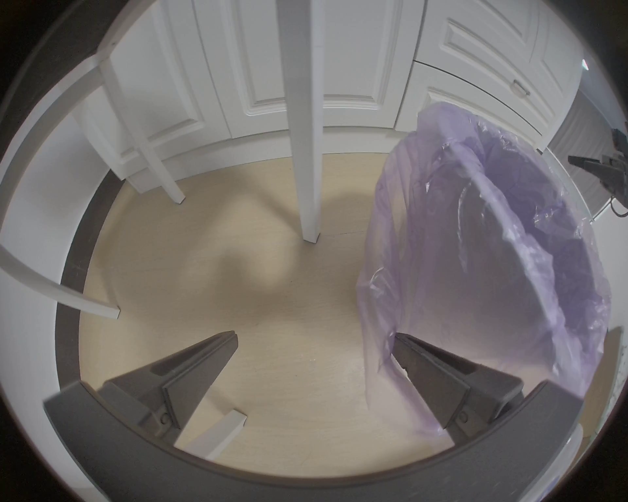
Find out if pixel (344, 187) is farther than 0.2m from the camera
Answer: yes
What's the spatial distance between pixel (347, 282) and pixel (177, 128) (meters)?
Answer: 0.494m
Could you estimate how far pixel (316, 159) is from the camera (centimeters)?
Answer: 15.6cm
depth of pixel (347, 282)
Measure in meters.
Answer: 0.275m
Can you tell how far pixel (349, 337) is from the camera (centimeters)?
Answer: 23.8cm
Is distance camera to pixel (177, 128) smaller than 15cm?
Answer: no
